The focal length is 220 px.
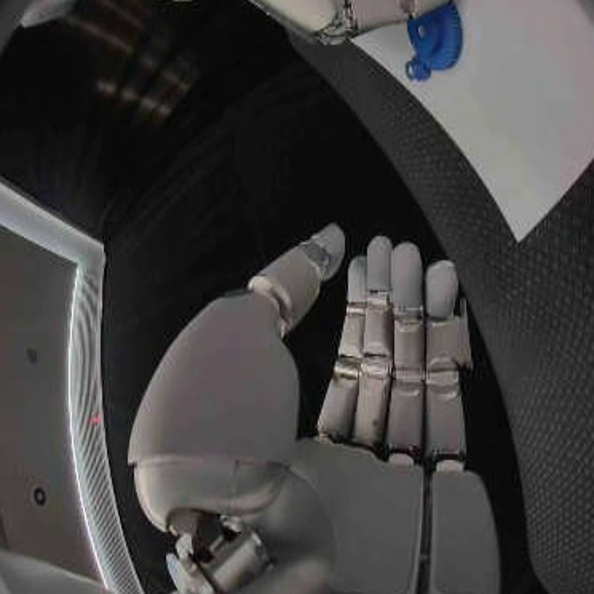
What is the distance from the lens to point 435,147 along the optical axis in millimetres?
208

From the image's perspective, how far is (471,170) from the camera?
16.2 cm

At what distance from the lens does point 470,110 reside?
126mm

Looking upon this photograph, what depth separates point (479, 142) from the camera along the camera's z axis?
0.437ft

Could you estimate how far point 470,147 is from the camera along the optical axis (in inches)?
5.86

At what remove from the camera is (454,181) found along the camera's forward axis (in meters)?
0.200
